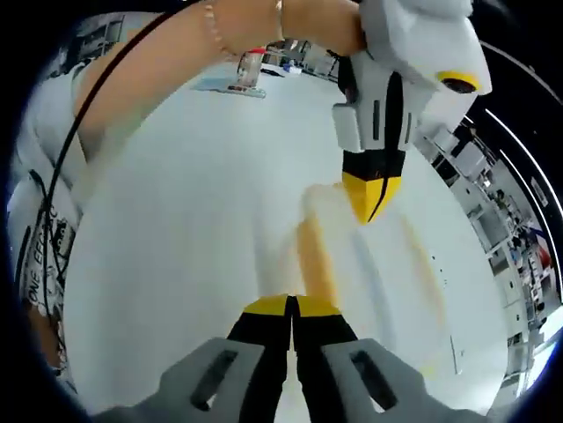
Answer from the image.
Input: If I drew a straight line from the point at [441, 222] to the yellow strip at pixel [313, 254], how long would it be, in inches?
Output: 17.2 in
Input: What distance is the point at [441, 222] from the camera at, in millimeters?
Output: 397 mm
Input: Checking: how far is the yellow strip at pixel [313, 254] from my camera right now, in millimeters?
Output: 214 mm
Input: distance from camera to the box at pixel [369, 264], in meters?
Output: 0.230 m
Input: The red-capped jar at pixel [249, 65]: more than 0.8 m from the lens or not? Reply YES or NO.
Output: NO
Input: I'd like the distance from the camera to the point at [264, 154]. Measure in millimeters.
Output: 307 mm
